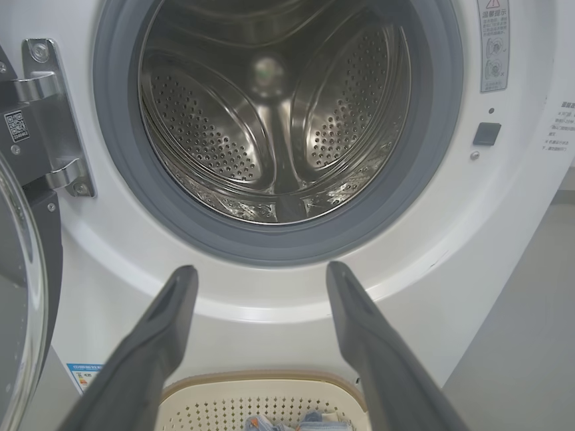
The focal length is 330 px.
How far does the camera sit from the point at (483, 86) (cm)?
approximately 30.0 cm
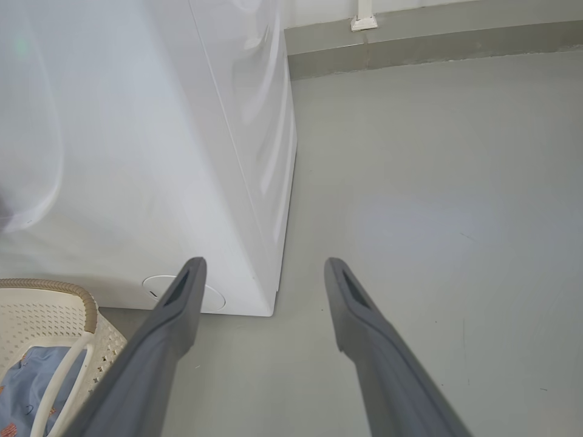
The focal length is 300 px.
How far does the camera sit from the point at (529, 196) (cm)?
approximately 49.6 cm
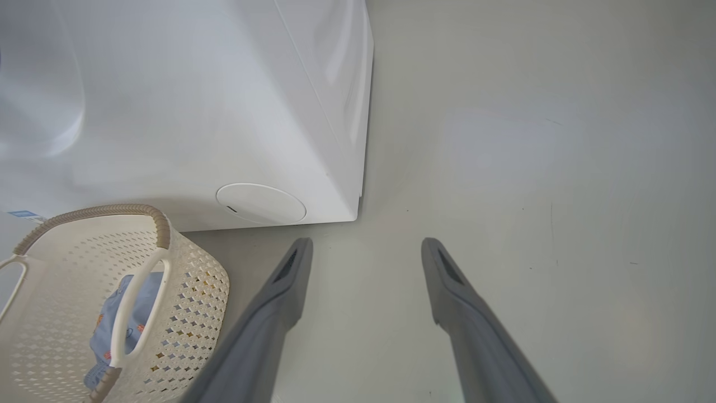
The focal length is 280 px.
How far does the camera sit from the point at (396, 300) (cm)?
approximately 32.0 cm
